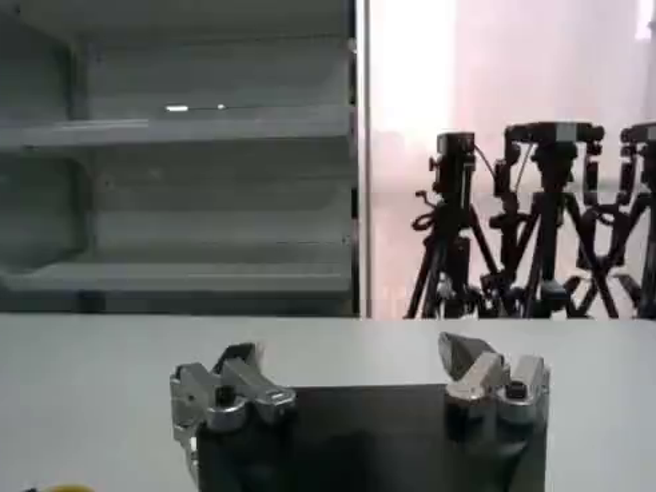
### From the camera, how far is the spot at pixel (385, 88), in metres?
1.422

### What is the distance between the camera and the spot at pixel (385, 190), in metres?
1.424

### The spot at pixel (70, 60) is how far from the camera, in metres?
1.422

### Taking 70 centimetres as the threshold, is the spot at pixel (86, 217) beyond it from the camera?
Yes

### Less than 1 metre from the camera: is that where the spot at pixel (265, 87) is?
No

